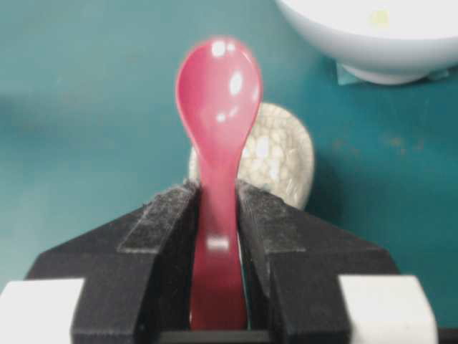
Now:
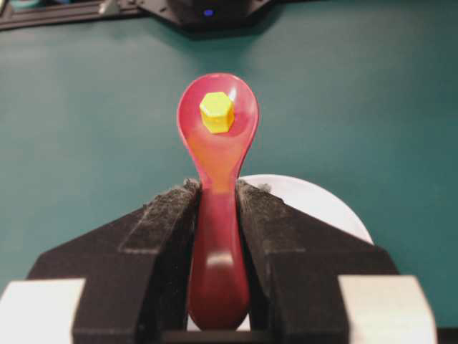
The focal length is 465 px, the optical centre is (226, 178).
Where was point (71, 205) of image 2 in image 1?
out of view
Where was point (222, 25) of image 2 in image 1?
out of view
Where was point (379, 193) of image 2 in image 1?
out of view
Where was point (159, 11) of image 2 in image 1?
out of view
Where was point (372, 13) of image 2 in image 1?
out of view
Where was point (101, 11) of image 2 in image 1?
out of view
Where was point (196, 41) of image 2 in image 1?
out of view
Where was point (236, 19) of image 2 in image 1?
out of view
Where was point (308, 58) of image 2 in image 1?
out of view
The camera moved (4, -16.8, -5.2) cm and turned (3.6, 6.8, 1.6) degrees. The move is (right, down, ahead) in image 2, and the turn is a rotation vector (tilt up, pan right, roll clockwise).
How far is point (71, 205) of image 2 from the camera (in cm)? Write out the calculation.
Same point in image 1: out of view, so can't triangulate
Depth by eye ≈ 44.9 cm
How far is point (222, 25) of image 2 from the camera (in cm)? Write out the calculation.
Same point in image 1: out of view, so can't triangulate
Depth by eye ≈ 59.9 cm
